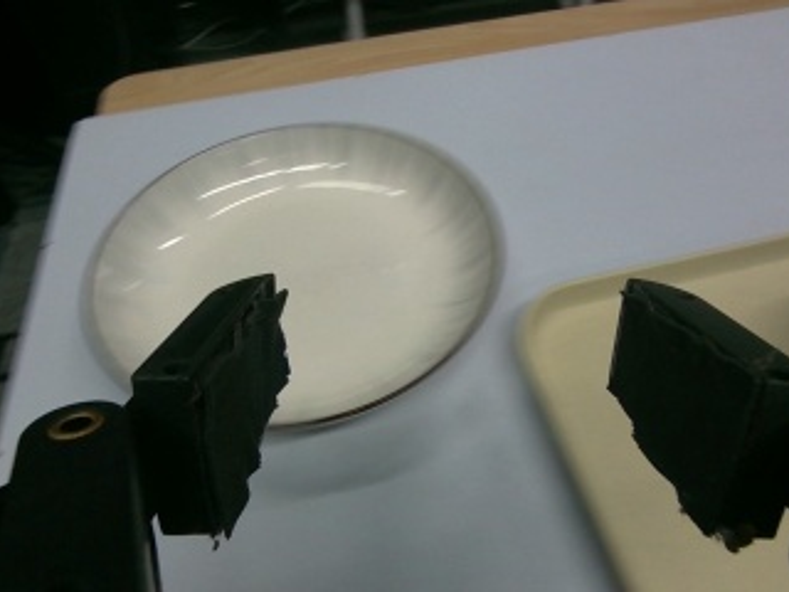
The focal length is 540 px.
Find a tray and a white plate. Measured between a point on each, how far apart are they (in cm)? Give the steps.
Tray: at (738, 297), depth ≈ 23.8 cm
White plate: at (297, 265), depth ≈ 25.9 cm
Difference across the image ≈ 20.2 cm
Depth difference = 25.9 − 23.8 = 2.1 cm
Straight-line distance = √(difference across the image² + depth difference²) = √(20.2² + 2.1²) = 20.3 cm
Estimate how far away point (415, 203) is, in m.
0.274
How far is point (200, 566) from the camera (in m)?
0.182
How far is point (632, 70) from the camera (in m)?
0.372
